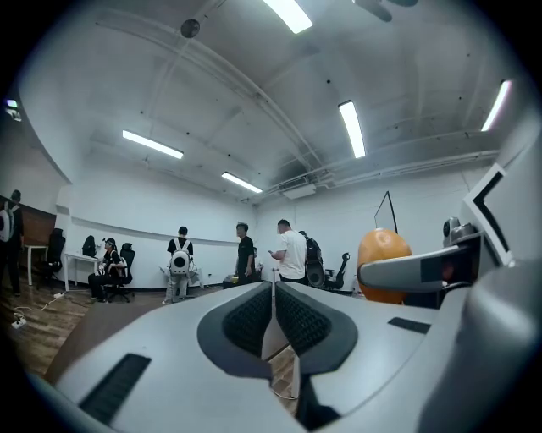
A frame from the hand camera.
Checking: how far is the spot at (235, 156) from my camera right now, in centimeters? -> Close to 244.4 cm.
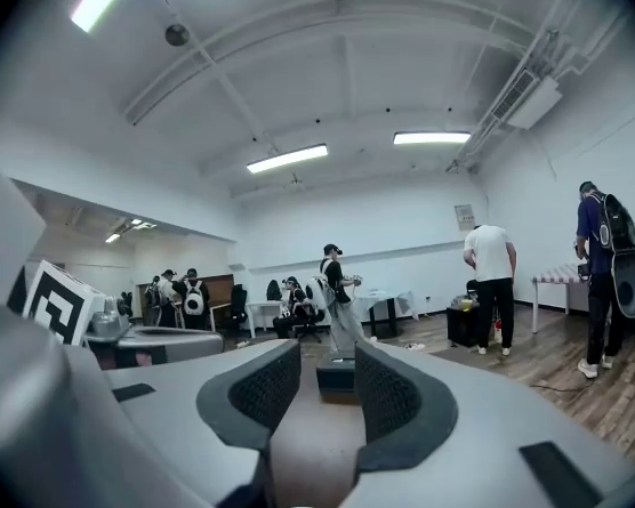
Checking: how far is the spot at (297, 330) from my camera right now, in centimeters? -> Close to 285.9 cm.
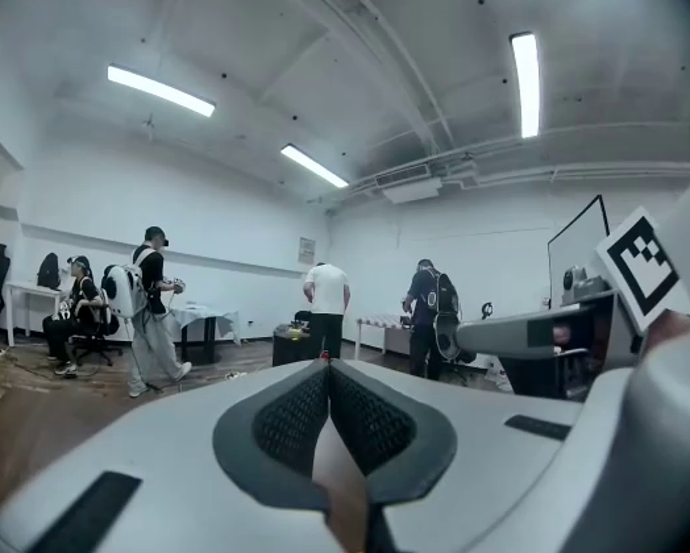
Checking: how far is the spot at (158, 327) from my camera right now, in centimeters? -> Close to 114.6 cm.
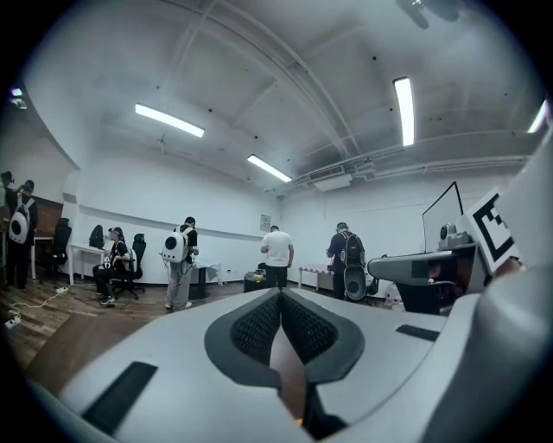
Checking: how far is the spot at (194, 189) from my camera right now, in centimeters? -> Close to 237.7 cm.
